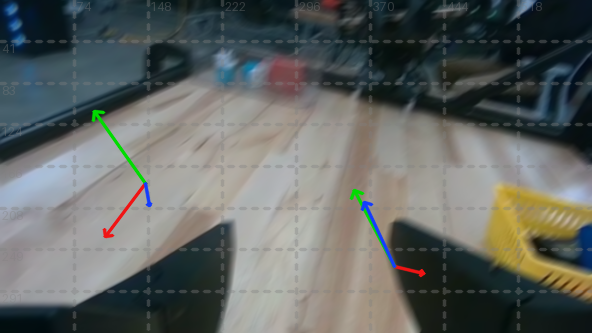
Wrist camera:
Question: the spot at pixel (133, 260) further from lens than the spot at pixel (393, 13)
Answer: No

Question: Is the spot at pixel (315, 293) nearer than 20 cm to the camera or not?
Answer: No

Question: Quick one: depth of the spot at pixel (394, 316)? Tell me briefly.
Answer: Roughly 25.9 cm.

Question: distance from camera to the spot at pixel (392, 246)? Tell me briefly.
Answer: The spot at pixel (392, 246) sits about 10.5 cm away.

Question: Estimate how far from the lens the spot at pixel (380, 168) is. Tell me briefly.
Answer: Roughly 45.6 cm.

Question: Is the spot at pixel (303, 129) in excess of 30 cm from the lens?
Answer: Yes

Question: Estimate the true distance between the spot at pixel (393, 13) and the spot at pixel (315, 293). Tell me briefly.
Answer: Estimated: 43.3 cm.

